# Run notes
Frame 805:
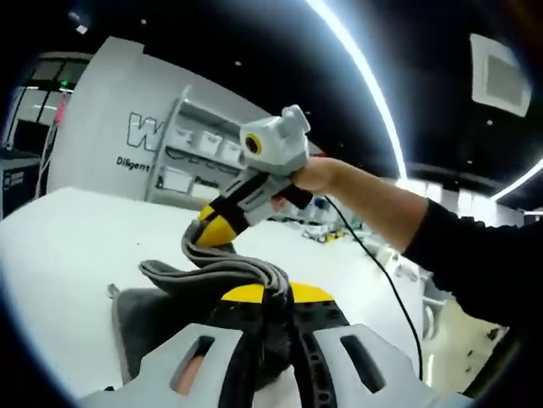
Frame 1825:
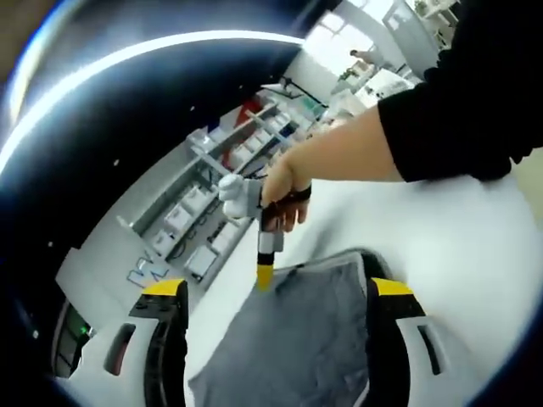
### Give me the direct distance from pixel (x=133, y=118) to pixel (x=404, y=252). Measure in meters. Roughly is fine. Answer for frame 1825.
2.8 meters

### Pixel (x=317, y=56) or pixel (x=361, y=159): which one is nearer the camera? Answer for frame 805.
pixel (x=317, y=56)

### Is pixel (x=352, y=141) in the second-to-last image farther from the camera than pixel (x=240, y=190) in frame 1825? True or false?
true

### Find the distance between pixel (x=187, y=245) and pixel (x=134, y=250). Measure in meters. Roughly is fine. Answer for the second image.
0.9 meters

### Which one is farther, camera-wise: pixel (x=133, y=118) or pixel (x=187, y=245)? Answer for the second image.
pixel (x=187, y=245)

